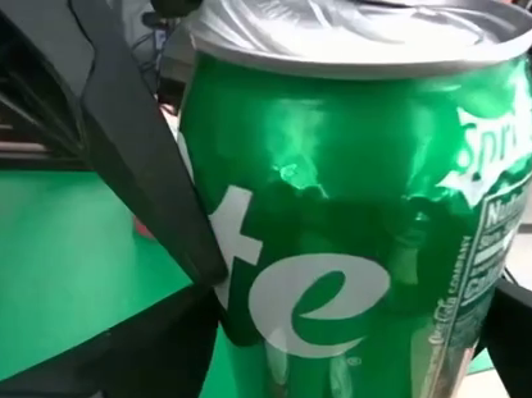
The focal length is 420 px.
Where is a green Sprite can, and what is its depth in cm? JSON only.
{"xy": [362, 117], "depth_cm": 6.3}
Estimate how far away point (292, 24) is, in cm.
6.7
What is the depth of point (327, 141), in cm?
6.2
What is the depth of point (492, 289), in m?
0.088
